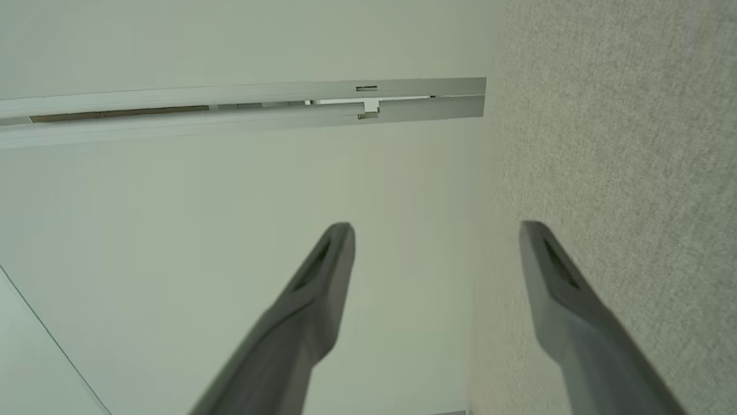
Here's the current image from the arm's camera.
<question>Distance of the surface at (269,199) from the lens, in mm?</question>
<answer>about 845 mm</answer>
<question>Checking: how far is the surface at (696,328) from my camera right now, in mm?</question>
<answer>about 142 mm</answer>
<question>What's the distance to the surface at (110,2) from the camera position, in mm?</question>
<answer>about 659 mm</answer>
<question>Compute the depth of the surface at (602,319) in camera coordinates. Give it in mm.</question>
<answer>about 73 mm</answer>
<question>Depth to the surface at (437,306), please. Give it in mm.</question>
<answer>about 1039 mm</answer>
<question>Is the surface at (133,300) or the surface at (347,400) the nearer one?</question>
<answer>the surface at (133,300)</answer>
